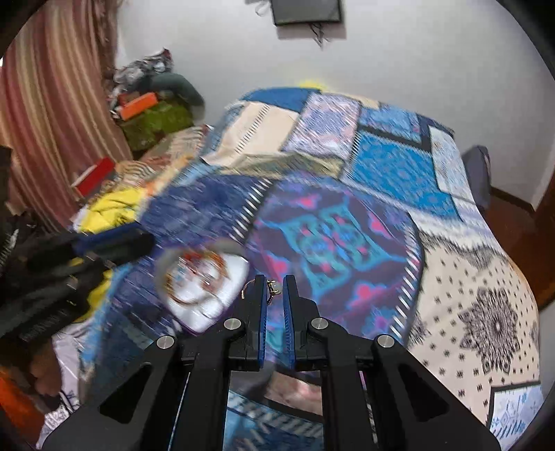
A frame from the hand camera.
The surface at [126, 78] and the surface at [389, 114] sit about 176.5 cm from each other.
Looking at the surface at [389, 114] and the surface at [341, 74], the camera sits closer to the surface at [389, 114].
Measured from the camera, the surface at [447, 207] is 32.9 cm away.
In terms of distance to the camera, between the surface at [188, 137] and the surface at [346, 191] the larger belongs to the surface at [188, 137].
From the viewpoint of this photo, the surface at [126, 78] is 104.9 cm away.
